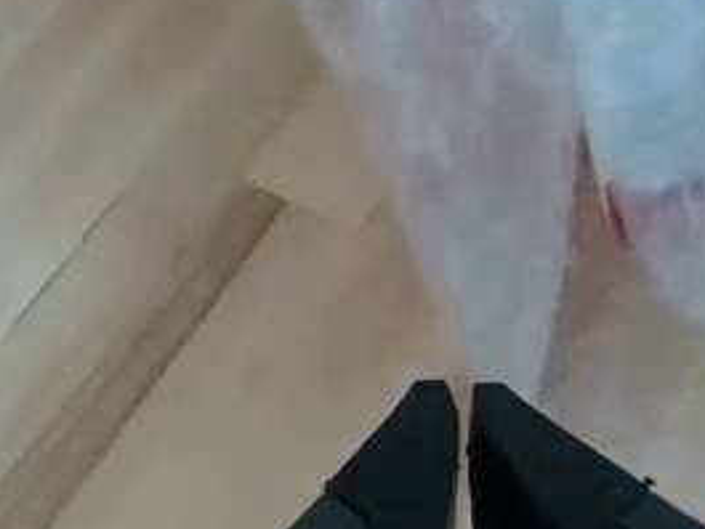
Depth check: is the spot at x=371, y=187 in front of the spot at x=480, y=373 from the camera's point of view? Answer yes or no. no
the spot at x=618, y=328 further than 90 millimetres from cam
Answer yes or no. yes
Report the depth value at the spot at x=163, y=27. The spot at x=163, y=27 appears at a camera distance of 295 millimetres.
Camera distance of the spot at x=168, y=525? The spot at x=168, y=525 appears at a camera distance of 197 millimetres.
Which one is closer to the lens, the spot at x=594, y=373 or the spot at x=110, y=490, in this image? Of the spot at x=594, y=373 and the spot at x=110, y=490, the camera is closer to the spot at x=594, y=373.
